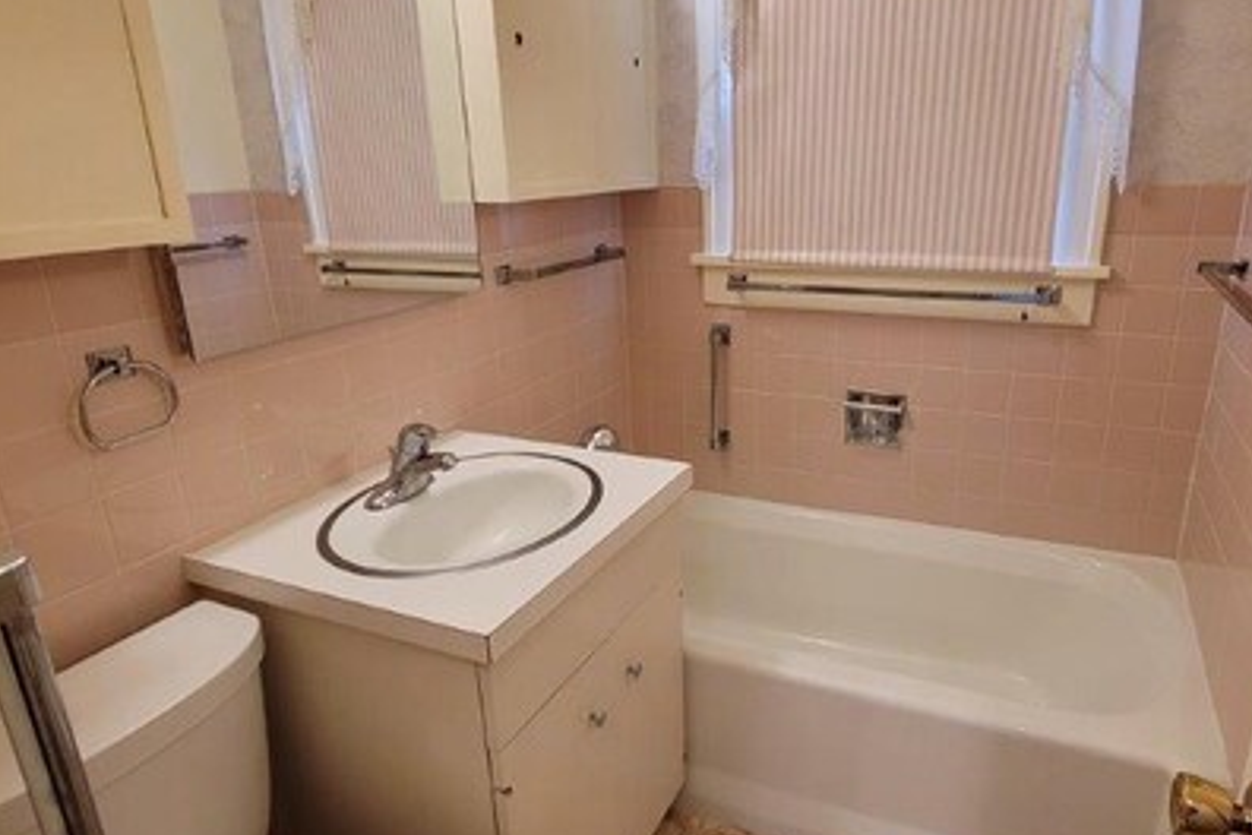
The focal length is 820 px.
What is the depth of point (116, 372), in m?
1.045
